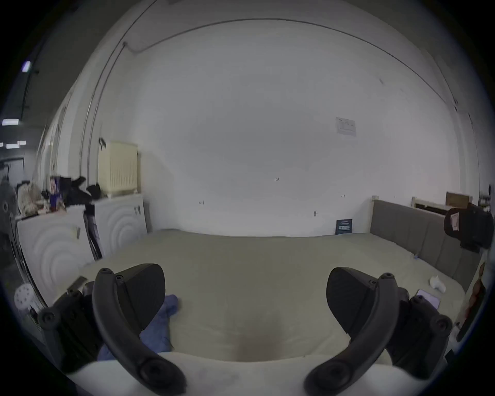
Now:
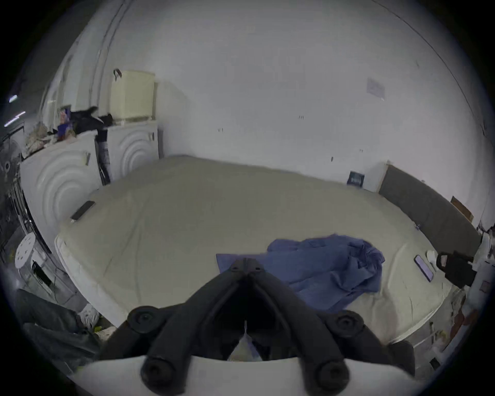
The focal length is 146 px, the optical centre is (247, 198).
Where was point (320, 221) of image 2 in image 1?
[301, 294]
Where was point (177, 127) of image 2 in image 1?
[161, 200]
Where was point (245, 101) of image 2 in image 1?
[221, 172]
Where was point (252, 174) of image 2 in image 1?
[234, 248]
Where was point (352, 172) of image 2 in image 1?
[338, 221]
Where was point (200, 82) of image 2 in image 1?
[179, 155]
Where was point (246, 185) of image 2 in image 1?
[226, 263]
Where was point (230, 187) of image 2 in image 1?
[210, 268]
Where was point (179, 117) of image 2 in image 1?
[163, 190]
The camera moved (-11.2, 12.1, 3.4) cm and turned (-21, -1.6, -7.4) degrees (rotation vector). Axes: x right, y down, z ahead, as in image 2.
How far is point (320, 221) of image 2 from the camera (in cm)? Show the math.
Match in image 1: (301, 294)
Lens distortion: too large to triangulate
Depth by eye: about 55.5 cm
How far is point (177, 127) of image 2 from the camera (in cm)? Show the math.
Match in image 1: (161, 200)
Lens distortion: too large to triangulate
Depth by eye: about 117.0 cm
